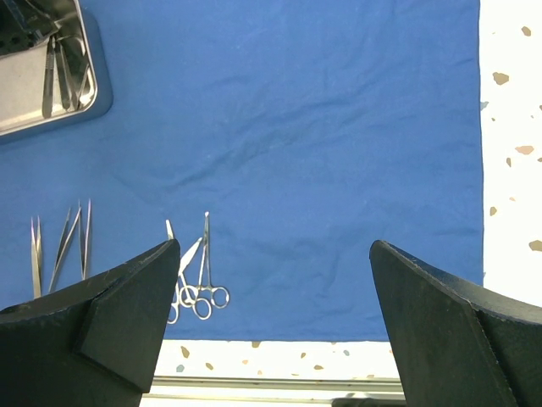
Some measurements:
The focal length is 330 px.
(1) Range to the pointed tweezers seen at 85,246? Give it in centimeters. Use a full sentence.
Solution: The pointed tweezers seen at 85,246 sits 46.4 cm from the camera.
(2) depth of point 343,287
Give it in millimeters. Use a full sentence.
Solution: From the viewpoint of this photo, point 343,287 is 417 mm away.
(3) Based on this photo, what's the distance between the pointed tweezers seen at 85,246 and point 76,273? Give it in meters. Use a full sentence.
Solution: The Euclidean distance from the pointed tweezers seen at 85,246 to point 76,273 measures 0.042 m.
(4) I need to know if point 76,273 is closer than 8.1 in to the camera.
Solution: no
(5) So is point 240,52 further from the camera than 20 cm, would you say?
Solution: yes
